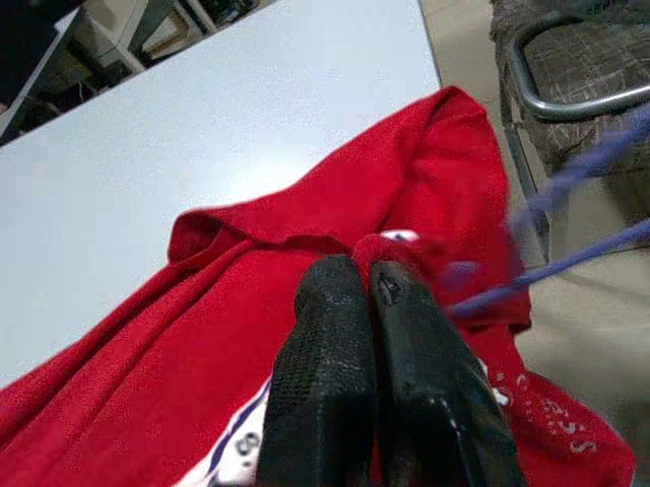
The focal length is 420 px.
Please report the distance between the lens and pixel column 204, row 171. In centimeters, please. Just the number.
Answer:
39.2
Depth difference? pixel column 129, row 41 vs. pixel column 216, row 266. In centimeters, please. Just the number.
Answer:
80.5
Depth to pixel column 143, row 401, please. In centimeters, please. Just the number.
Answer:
21.4
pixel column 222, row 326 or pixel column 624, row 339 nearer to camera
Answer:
pixel column 222, row 326
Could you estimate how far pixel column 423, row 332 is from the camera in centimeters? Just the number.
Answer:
6.4
